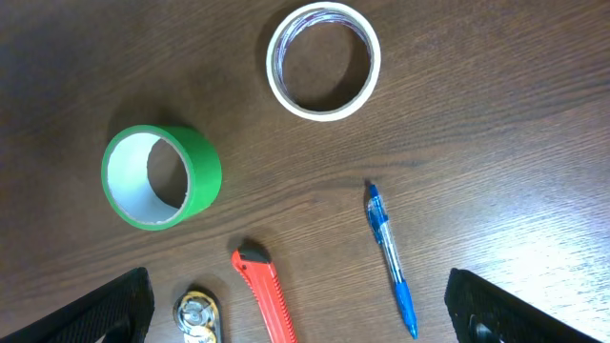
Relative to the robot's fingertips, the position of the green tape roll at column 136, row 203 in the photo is higher.
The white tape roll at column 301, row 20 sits 21.8 centimeters from the gripper's fingertips.
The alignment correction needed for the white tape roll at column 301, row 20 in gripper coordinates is 0.2 centimeters left and 7.8 centimeters up.
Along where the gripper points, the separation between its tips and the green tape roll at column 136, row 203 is 17.2 centimeters.
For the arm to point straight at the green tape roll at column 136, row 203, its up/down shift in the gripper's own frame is 7.4 centimeters down.
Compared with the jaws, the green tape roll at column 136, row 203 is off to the left.
